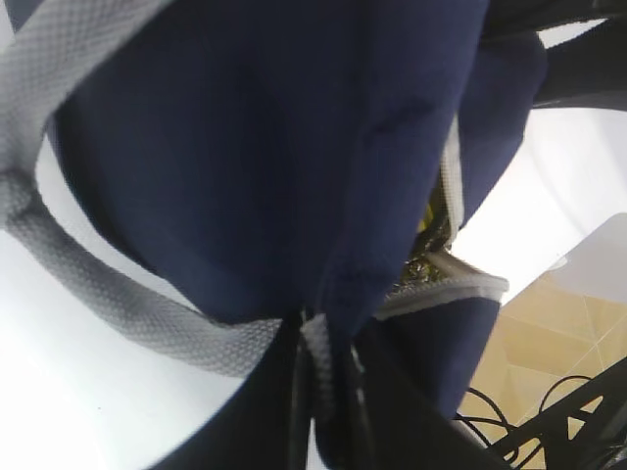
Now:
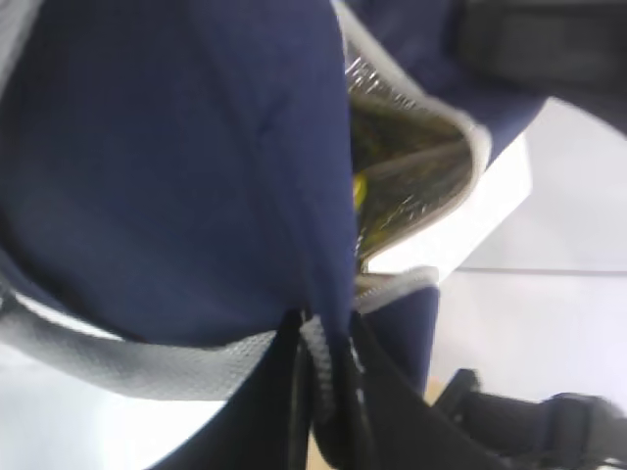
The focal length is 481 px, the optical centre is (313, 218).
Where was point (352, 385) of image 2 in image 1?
on the gripper
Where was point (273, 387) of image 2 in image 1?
on the gripper
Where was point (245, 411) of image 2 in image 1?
on the gripper
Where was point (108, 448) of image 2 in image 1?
hidden
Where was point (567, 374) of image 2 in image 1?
out of view
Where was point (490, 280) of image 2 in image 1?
out of view
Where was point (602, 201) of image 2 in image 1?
out of view
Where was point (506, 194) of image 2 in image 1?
out of view
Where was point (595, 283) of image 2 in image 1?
out of view
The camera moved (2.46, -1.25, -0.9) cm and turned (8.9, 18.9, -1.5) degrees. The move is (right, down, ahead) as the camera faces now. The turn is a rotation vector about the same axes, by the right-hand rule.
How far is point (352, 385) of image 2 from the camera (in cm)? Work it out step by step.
Same point in image 1: it moves with the camera, so can't triangulate
Depth ~ 8.4 cm
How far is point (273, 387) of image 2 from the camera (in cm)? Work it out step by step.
Same point in image 1: it moves with the camera, so can't triangulate
Depth ~ 8.2 cm
